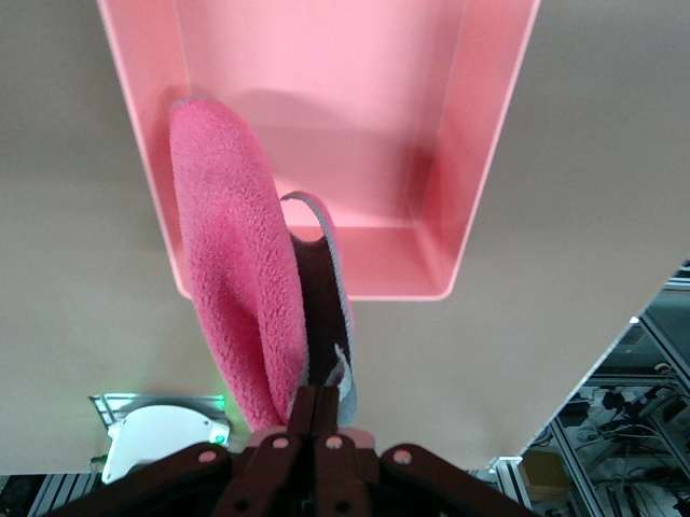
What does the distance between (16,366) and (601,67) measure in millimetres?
766

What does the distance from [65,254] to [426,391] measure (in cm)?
53.1

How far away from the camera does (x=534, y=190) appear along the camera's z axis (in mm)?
433

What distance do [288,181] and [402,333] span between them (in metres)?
0.273

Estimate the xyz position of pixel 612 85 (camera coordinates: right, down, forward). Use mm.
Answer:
(236, -156, 368)

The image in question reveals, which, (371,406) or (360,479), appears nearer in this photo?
(360,479)

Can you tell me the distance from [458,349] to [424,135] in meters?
0.338

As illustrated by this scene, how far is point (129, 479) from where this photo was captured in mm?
100

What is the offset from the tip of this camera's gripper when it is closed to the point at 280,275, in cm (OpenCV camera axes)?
(-1.8, -5.3, 1.5)

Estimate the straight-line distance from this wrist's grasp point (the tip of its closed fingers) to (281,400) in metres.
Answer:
0.020

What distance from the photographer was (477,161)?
0.319 m

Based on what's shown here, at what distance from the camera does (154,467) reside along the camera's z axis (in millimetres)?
105

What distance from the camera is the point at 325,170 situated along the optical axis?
40.3 cm

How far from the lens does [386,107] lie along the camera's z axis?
36.7 cm

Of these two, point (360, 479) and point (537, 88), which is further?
point (537, 88)

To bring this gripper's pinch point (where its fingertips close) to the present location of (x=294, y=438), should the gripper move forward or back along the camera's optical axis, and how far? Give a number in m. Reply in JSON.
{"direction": "back", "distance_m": 0.043}

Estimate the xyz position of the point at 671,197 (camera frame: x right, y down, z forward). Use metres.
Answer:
(0.354, -0.069, 0.452)

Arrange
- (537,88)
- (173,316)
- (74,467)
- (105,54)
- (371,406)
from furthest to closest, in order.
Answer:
1. (74,467)
2. (371,406)
3. (173,316)
4. (537,88)
5. (105,54)

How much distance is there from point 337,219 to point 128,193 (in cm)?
20.8

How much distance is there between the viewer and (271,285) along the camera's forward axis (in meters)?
0.177

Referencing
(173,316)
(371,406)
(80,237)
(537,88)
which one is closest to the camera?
(537,88)

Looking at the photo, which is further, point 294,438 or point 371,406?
point 371,406

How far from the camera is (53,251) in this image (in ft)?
1.450

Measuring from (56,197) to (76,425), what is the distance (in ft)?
1.470

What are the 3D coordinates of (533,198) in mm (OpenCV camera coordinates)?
(196, -65, 440)

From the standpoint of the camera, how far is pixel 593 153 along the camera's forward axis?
410 millimetres

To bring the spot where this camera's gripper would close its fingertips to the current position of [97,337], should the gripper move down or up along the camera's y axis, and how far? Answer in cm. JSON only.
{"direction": "down", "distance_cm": 4.0}
